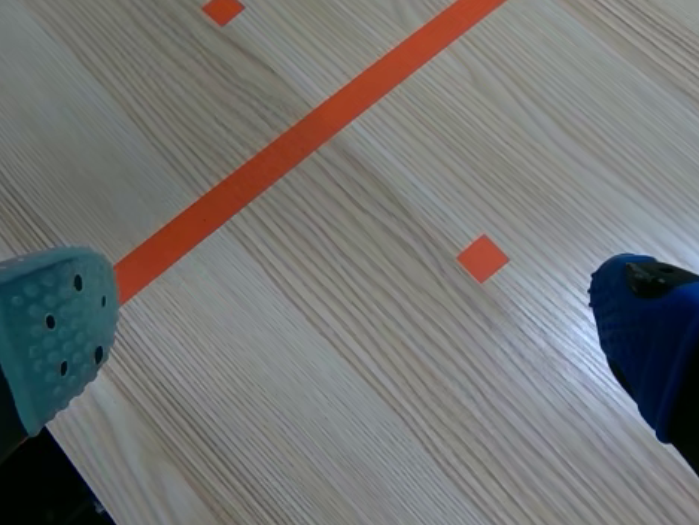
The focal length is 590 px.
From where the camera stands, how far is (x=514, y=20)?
33.8cm

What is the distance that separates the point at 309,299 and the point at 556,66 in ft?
0.637

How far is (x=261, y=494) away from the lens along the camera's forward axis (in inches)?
10.54

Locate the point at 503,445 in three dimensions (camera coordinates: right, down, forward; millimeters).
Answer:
(71, 85, 264)

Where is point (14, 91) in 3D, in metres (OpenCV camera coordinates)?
(-0.191, -0.098, 0.350)

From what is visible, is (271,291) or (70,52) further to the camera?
(70,52)

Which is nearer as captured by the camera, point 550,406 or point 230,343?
point 550,406

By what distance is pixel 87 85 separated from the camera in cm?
34.7

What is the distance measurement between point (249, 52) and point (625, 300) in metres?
0.299

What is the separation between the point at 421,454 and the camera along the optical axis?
267mm

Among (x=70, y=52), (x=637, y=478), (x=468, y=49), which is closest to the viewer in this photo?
(x=637, y=478)

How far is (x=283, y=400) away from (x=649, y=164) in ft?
0.746

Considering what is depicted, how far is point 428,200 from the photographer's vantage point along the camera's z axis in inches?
12.05

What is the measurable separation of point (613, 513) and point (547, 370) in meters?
0.069

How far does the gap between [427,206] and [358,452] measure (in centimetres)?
12.8

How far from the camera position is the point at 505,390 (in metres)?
0.272

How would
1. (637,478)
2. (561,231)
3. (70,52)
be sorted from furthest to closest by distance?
(70,52) > (561,231) > (637,478)

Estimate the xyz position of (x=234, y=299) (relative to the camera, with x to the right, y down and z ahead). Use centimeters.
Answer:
(-5.7, 1.8, 29.8)

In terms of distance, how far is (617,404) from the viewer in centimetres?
26.4

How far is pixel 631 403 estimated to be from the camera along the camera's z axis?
0.264 metres

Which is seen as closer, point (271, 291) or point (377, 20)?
point (271, 291)

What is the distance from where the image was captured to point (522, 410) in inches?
10.55

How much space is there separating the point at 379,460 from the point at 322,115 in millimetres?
185
